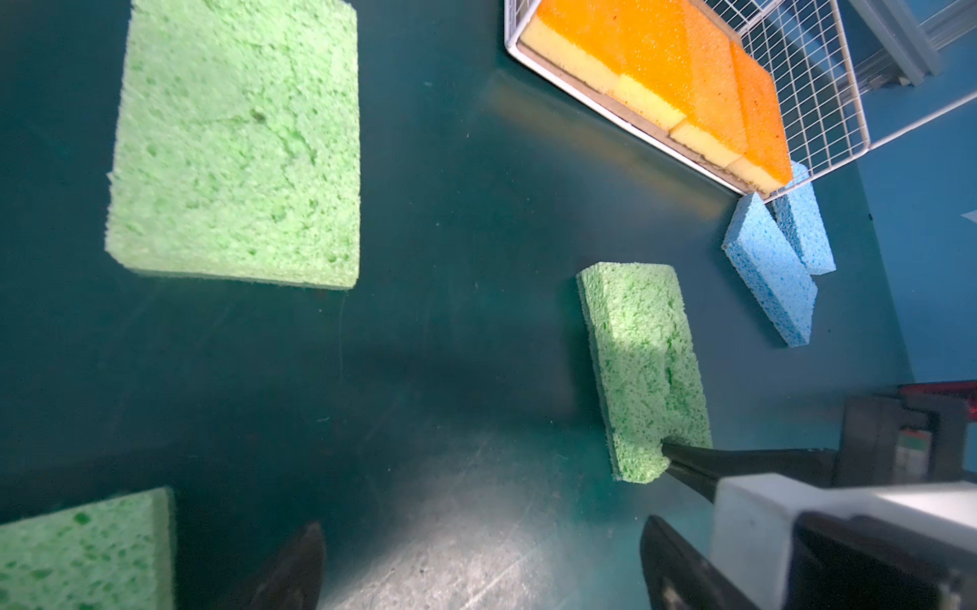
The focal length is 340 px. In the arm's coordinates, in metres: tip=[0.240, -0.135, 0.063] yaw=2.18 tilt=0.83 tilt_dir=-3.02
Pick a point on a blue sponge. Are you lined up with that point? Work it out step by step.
Blue sponge: at (761, 255)
Where the gripper would land, going straight down: (418, 497)
Offset right in the picture ≈ 0.290 m
Offset up in the picture ≈ 0.159 m
Picture right, in the arm's axes = (cos(yaw), sin(yaw)) = (cos(2.18), sin(2.18)) = (-0.572, 0.820)
Picture up, in the arm's axes = (-sin(yaw), cos(yaw)) = (-0.820, -0.572)
Move = offset right × picture right + offset up × picture up = 0.290 × (-0.572, 0.820) + 0.159 × (-0.820, -0.572) = (-0.296, 0.147) m
Goal = tip + move = (0.240, -0.135) + (-0.296, 0.147) = (-0.056, 0.012) m
Distance to move = √((-0.296)² + 0.147²) = 0.330 m
Lined up (within 0.02 m)? 0.330 ≥ 0.02, so no
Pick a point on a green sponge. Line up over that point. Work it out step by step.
Green sponge: at (646, 365)
Where the gripper would land, going straight down: (418, 497)
Offset right in the picture ≈ 0.123 m
Offset up in the picture ≈ 0.057 m
Picture right, in the arm's axes = (cos(yaw), sin(yaw)) = (cos(2.18), sin(2.18)) = (-0.572, 0.820)
Picture up, in the arm's axes = (-sin(yaw), cos(yaw)) = (-0.820, -0.572)
Move = offset right × picture right + offset up × picture up = 0.123 × (-0.572, 0.820) + 0.057 × (-0.820, -0.572) = (-0.117, 0.068) m
Goal = tip + move = (0.240, -0.135) + (-0.117, 0.068) = (0.123, -0.067) m
Distance to move = √((-0.117)² + 0.068²) = 0.135 m
Lined up to begin with (within 0.02 m)? 0.135 ≥ 0.02, so no
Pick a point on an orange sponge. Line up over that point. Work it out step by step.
Orange sponge: at (761, 166)
Where the gripper would land, going straight down: (418, 497)
Offset right in the picture ≈ 0.272 m
Offset up in the picture ≈ 0.221 m
Picture right, in the arm's axes = (cos(yaw), sin(yaw)) = (cos(2.18), sin(2.18)) = (-0.572, 0.820)
Picture up, in the arm's axes = (-sin(yaw), cos(yaw)) = (-0.820, -0.572)
Move = offset right × picture right + offset up × picture up = 0.272 × (-0.572, 0.820) + 0.221 × (-0.820, -0.572) = (-0.337, 0.097) m
Goal = tip + move = (0.240, -0.135) + (-0.337, 0.097) = (-0.097, -0.038) m
Distance to move = √((-0.337)² + 0.097²) = 0.351 m
Lined up to begin with (within 0.02 m)? 0.351 ≥ 0.02, so no
